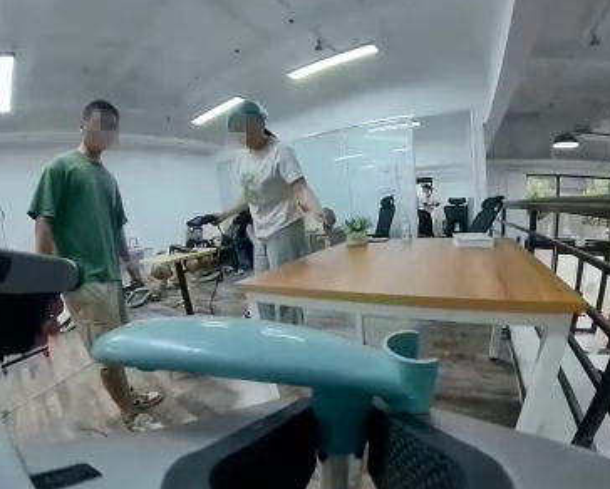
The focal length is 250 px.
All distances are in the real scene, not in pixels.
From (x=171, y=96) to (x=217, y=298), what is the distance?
14.207ft

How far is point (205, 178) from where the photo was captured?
6.053 m

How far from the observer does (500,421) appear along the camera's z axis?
0.764 m

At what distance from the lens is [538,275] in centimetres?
52.2

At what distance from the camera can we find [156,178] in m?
5.177

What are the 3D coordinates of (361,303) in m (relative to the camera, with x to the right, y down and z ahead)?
(0.148, 0.159, 0.650)

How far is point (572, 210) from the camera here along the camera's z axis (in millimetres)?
724

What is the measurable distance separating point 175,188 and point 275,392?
5630mm

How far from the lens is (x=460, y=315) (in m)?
0.504

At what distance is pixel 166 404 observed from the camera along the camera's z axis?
4.257ft

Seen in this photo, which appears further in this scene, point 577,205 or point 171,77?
point 171,77

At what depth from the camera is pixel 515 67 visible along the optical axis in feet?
4.819

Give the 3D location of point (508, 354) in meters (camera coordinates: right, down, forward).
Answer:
(1.298, 0.690, 1.207)

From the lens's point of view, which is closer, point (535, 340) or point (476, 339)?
point (535, 340)

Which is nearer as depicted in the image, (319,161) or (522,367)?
(522,367)

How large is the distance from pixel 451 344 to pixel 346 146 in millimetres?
3669

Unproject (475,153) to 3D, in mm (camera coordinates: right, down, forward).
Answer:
(2410, -1407, 3113)

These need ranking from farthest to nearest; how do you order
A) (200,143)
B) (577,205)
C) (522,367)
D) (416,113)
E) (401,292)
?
(200,143)
(416,113)
(522,367)
(577,205)
(401,292)

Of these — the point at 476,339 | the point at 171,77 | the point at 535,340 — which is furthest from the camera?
the point at 171,77

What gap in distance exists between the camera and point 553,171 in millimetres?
4235

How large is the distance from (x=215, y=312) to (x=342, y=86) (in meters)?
4.070

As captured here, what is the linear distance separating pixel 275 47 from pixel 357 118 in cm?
175.6

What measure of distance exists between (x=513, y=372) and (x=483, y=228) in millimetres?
1242
